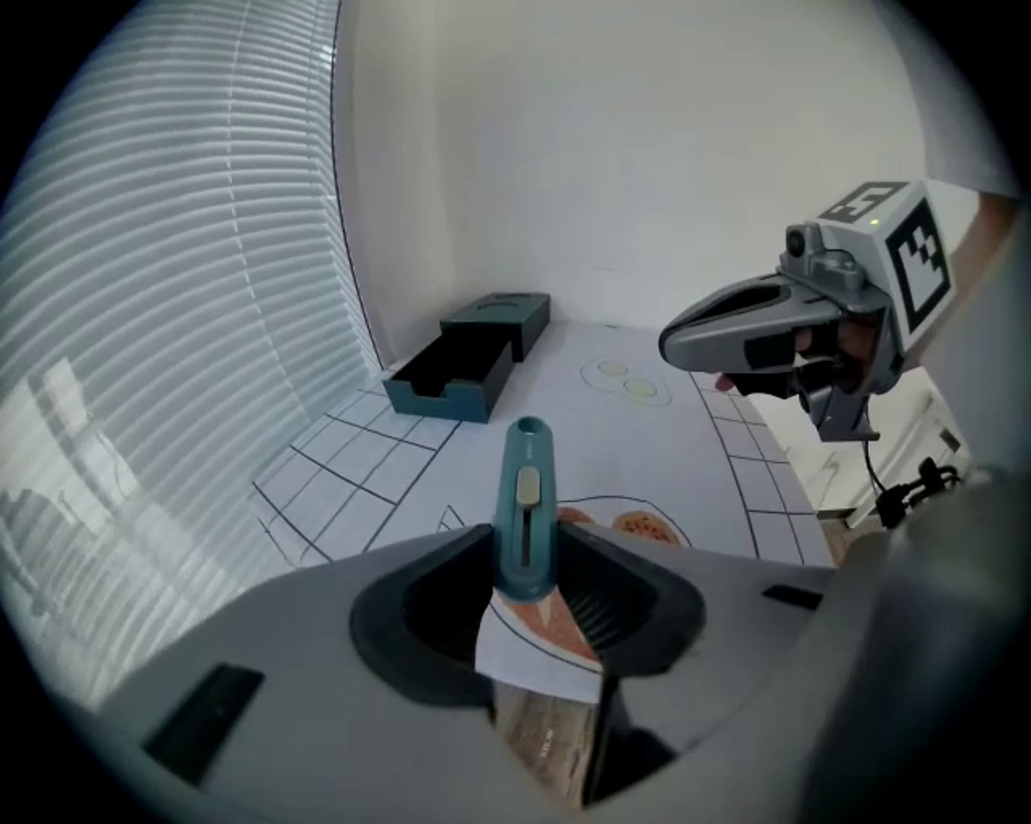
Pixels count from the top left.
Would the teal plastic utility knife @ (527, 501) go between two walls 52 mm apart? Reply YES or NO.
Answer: YES
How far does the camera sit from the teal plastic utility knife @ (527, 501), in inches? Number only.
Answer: 4.2
